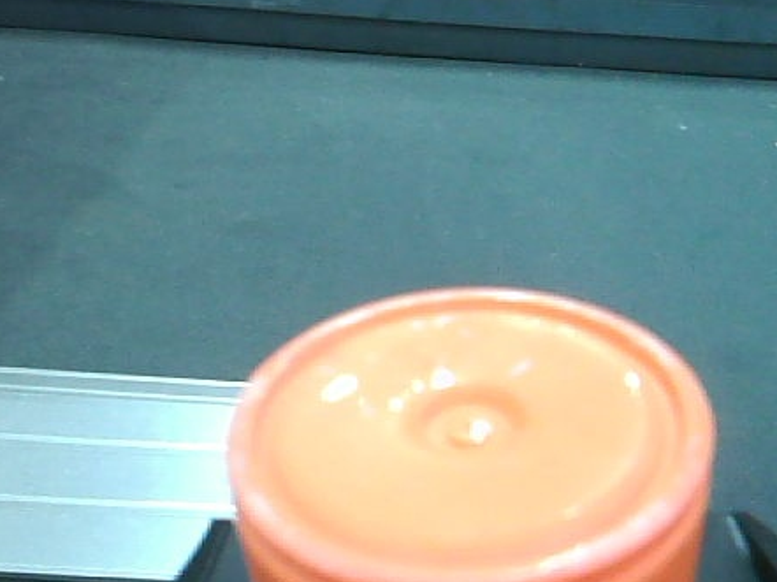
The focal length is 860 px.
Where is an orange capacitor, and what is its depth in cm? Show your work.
Location: (473, 526)
Endpoints: (239, 538), (702, 538)
Apparent size = 702 − 239 = 463 px
Actual size ≈ 4.1 cm
Depth = focal length × actual size / apparent size = 860 × 4.1 / 463 = 7.6 cm
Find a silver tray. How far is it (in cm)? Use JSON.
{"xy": [67, 473], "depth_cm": 44.1}
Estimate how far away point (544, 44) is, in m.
1.037
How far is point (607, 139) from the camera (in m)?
0.858
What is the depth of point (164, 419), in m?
0.479
